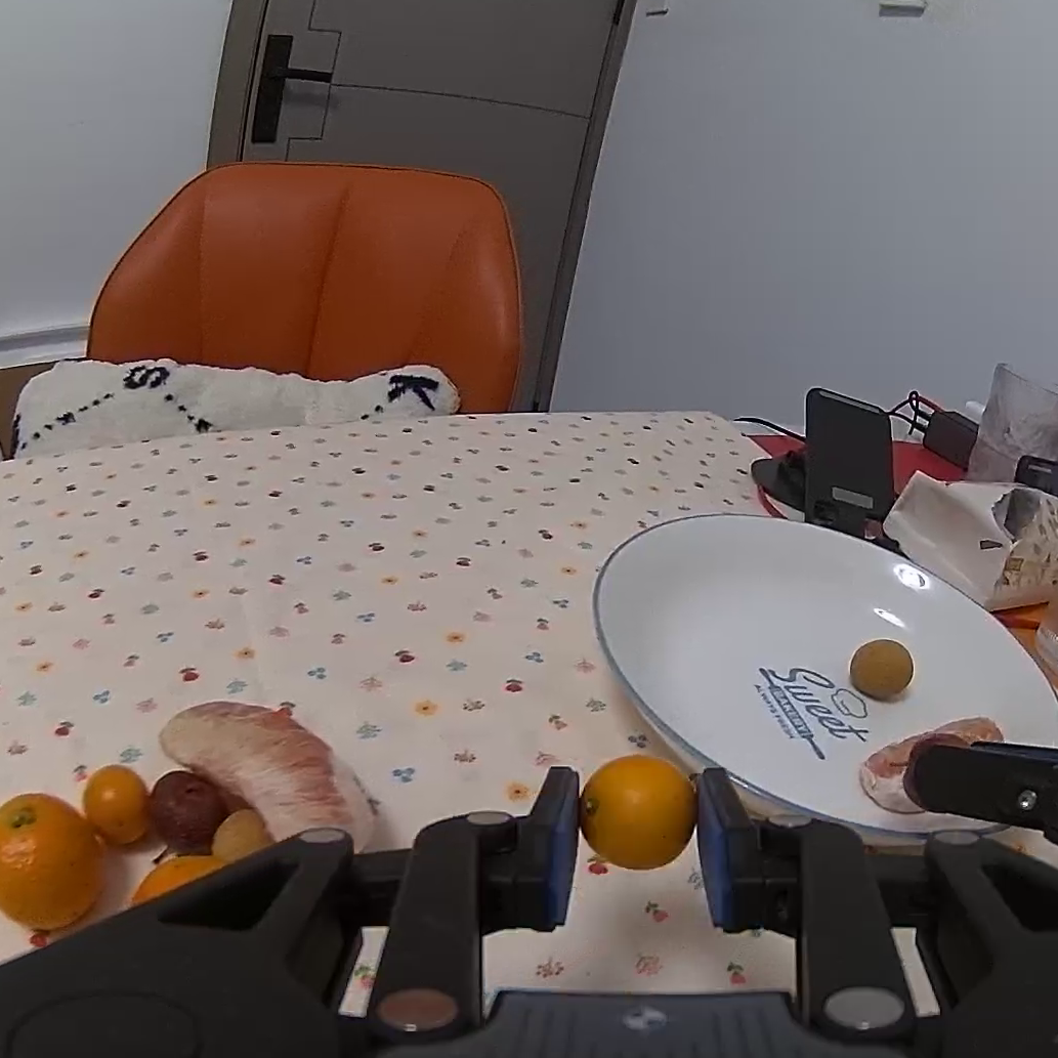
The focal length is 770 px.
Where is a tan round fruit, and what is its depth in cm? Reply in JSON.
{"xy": [880, 667], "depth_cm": 32.2}
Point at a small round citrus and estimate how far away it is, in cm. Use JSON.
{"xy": [635, 801], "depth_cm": 14.3}
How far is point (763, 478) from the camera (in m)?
0.520
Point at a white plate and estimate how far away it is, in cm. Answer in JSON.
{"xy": [731, 626], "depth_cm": 34.4}
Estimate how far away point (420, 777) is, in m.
0.244
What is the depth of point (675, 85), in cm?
130.0
